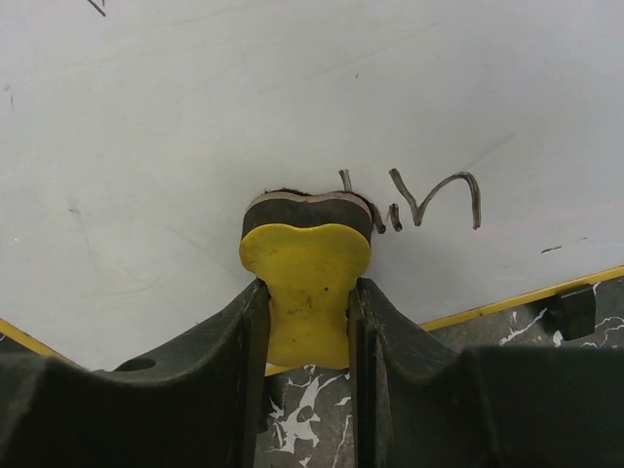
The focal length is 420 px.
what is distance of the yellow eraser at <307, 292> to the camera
Estimated at 0.129 m.
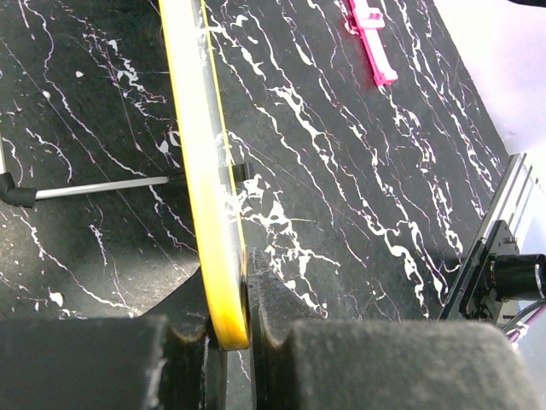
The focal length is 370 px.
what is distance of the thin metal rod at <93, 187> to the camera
Estimated at 0.229 m.
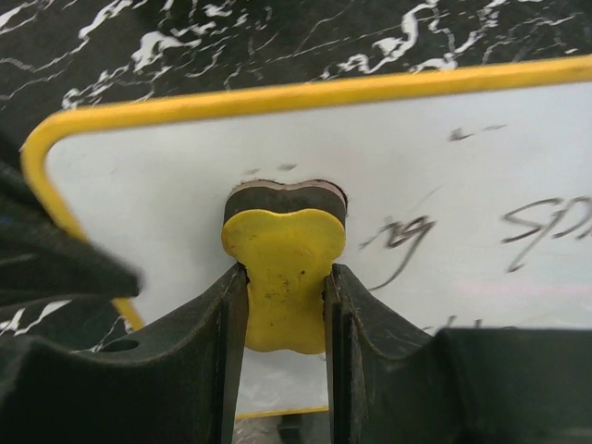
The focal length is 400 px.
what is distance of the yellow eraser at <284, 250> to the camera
Estimated at 0.126 m.
